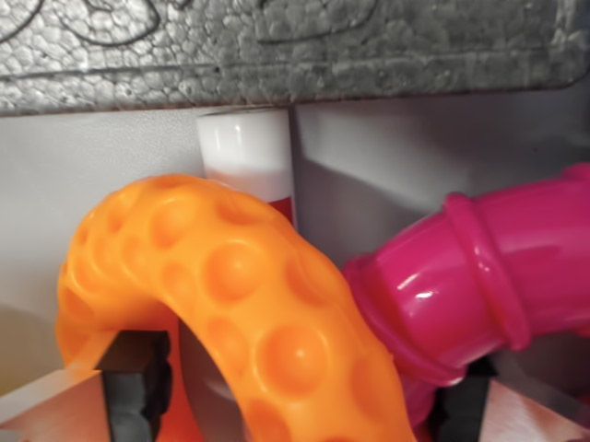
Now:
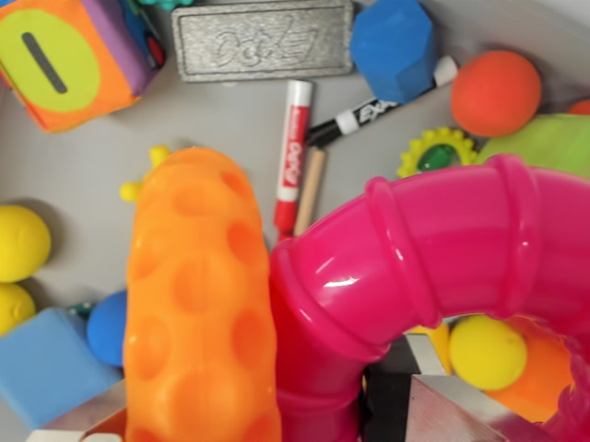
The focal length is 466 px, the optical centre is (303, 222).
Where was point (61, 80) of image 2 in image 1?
out of view
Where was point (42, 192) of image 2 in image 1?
out of view
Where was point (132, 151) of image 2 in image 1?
out of view
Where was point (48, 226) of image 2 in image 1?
out of view
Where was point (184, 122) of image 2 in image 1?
out of view
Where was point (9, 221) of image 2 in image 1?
out of view
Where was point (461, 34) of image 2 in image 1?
out of view
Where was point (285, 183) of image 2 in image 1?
out of view
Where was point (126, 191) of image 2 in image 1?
out of view
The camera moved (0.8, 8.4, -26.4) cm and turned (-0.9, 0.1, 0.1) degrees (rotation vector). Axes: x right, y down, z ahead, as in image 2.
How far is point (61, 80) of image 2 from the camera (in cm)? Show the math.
Match in image 1: out of view, so can't triangulate
Estimated depth ≈ 29.7 cm
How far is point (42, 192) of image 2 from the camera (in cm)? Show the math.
Match in image 1: out of view, so can't triangulate
Estimated depth ≈ 39.0 cm
